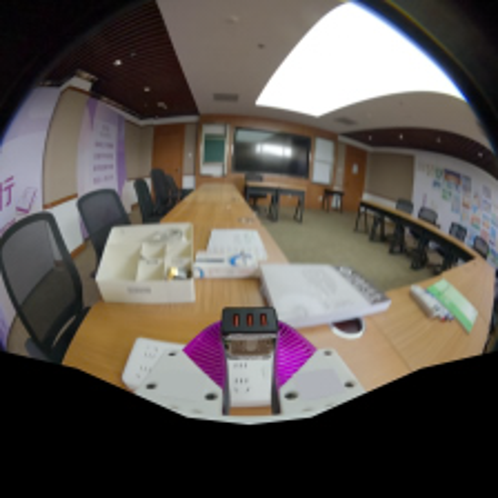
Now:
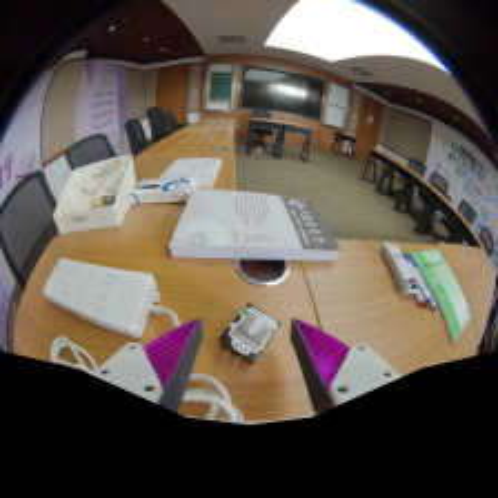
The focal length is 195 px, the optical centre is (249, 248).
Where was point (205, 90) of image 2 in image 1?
[199, 152]
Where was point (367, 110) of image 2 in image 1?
[352, 160]
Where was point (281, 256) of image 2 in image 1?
[359, 314]
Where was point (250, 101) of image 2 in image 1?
[241, 164]
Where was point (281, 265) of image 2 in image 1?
[357, 320]
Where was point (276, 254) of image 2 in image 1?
[356, 313]
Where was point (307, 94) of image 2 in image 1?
[293, 152]
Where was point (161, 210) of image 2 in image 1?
[232, 285]
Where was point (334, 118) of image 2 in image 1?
[321, 175]
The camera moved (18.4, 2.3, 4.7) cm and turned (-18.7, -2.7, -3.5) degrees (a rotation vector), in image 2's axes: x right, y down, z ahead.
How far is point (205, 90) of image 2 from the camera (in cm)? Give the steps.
Same point in image 1: (199, 152)
Lens distortion: too large to triangulate
Depth by eye ~ 353.6 cm
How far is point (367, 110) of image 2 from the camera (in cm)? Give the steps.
Same point in image 1: (352, 160)
Lens distortion: too large to triangulate
Depth by eye ~ 398.9 cm
